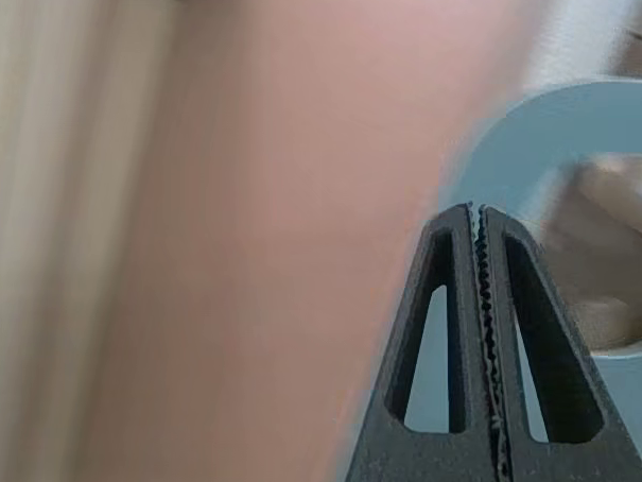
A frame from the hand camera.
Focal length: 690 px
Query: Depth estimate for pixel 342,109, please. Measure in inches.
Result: 14.2
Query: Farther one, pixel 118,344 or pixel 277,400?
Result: pixel 118,344
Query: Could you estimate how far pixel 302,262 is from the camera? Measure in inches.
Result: 15.3
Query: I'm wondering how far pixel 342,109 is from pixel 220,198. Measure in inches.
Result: 4.8
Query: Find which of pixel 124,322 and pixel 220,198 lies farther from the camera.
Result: pixel 124,322
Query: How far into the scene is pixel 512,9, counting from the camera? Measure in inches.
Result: 10.9
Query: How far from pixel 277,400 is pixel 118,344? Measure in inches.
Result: 7.8
